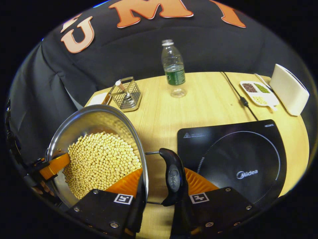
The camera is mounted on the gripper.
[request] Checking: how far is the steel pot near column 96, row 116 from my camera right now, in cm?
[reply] Roughly 18.7 cm from the viewpoint.
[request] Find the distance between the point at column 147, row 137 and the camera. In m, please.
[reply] 0.255 m from the camera.
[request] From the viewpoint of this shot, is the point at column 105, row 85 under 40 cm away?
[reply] no
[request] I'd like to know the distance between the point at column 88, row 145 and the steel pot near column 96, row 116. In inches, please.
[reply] They're about 3.5 in apart.
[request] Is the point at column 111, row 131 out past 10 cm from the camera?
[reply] yes
